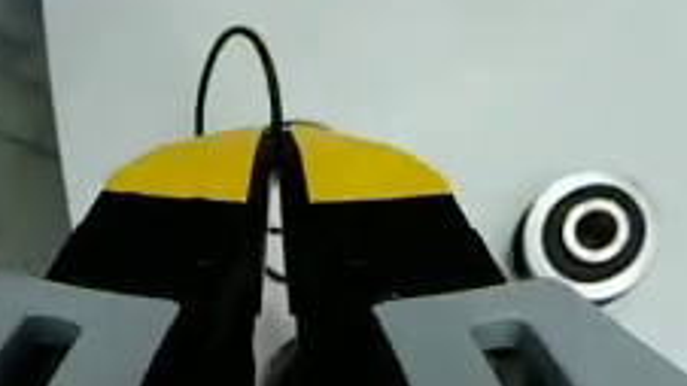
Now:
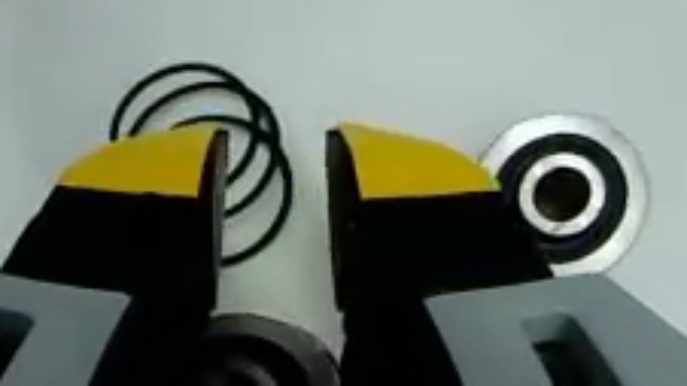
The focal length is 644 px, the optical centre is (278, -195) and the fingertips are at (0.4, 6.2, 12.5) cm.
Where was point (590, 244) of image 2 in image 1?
[611, 272]
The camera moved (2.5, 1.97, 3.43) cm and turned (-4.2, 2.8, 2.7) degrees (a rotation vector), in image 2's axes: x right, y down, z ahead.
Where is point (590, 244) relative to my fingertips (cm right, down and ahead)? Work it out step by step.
Match in image 1: (611, 272)
Lens distortion: too large to triangulate
Depth ≈ 10.0 cm
Right of the camera ≈ 6.5 cm
Down from the camera ≈ 9.2 cm
From the fingertips = (right, down, depth) - fingertips = (6.5, 9.2, 10.0) - (0.4, 6.2, 12.5) = (6.1, 3.0, -2.5) cm
Between the fingers? no
